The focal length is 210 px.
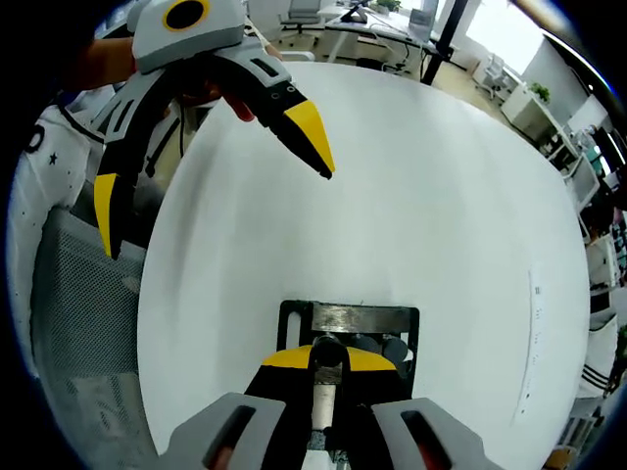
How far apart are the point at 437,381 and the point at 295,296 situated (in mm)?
191

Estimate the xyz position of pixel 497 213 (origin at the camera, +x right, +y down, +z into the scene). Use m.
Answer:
(0.287, -0.056, 0.250)

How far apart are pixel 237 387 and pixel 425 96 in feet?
1.967

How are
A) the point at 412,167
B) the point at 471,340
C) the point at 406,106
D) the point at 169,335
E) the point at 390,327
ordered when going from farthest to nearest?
1. the point at 406,106
2. the point at 412,167
3. the point at 471,340
4. the point at 169,335
5. the point at 390,327

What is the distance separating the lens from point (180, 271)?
0.632ft

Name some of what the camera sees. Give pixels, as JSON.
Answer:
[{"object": "dark round rubber stopper", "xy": [328, 351]}]

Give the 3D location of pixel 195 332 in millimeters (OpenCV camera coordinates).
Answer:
(-133, 88, 176)

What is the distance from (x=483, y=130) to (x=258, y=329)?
58.9 centimetres

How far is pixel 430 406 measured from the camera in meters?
0.047

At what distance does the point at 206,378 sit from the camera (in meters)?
0.162

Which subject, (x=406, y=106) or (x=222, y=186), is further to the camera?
(x=406, y=106)

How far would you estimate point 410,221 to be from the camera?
0.752ft

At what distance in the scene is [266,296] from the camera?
0.194 metres

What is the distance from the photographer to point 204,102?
53.0cm

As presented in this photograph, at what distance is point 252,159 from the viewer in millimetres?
241

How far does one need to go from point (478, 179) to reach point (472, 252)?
0.472 feet

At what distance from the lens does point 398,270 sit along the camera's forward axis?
0.690ft

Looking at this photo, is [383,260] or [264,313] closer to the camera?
[264,313]
